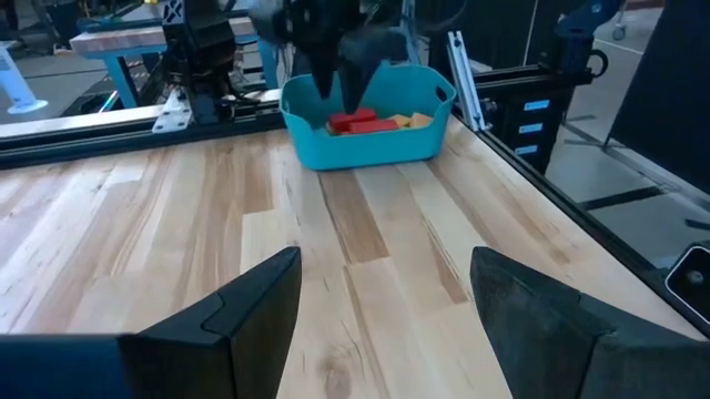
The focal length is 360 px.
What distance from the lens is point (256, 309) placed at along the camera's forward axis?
0.228 ft

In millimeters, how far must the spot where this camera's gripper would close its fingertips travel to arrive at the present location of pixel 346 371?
158

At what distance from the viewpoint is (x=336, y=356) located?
0.245 m

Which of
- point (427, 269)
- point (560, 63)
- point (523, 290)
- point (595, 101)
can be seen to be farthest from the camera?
point (595, 101)

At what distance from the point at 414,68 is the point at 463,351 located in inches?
14.87

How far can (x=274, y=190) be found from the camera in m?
0.413

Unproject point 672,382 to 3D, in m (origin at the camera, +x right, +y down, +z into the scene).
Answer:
(0.042, 0.024, 0.047)

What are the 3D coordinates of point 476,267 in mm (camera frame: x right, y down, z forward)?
(34, 19, 103)

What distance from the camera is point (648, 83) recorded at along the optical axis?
6.032ft

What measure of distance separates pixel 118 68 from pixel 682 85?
2469 mm

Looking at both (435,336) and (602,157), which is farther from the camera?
(602,157)

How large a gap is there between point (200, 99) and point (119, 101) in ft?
4.648

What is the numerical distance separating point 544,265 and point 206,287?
28.4 cm

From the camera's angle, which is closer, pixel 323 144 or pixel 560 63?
pixel 323 144

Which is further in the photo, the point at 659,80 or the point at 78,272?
the point at 659,80

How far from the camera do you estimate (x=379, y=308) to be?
0.274 m

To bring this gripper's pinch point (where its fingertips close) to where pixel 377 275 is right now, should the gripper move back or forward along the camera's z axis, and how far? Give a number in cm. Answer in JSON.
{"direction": "forward", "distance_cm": 19.2}

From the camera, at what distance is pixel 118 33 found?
4.350ft

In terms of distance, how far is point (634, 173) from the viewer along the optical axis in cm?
188.7

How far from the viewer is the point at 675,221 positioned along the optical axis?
5.160 ft

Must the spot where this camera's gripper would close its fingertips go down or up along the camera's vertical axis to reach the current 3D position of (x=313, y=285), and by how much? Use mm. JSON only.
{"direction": "down", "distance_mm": 49}

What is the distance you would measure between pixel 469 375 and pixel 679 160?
215.9 cm

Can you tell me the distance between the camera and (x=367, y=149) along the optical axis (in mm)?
418

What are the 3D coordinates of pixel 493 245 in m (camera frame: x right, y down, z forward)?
(0.121, 0.038, 0.321)

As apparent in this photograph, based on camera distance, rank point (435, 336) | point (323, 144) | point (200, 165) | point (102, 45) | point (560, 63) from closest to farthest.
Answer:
1. point (435, 336)
2. point (323, 144)
3. point (200, 165)
4. point (560, 63)
5. point (102, 45)

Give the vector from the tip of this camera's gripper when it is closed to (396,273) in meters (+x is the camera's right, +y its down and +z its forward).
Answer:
(0.023, 0.040, 0.193)

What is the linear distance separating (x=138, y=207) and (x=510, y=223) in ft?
1.306
